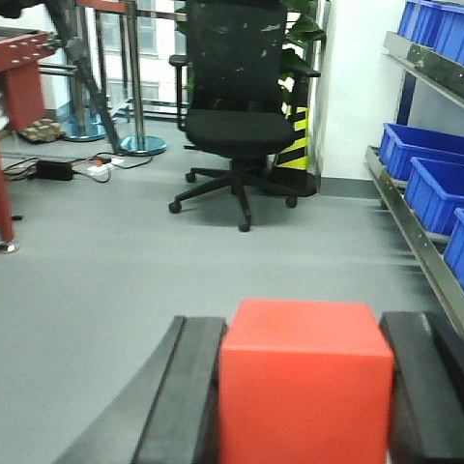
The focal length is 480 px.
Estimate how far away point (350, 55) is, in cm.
234.4
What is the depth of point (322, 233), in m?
2.263
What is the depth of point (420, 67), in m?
1.743
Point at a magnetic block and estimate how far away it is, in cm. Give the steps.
Pixel: (307, 366)
Opposite edges: (219, 381), (391, 381)
Apparent size = 391 - 219 = 172 px
Actual size ≈ 3.3 cm
Distance = focal length · actual size / apparent size = 480 · 3.3 / 172 = 9.2 cm
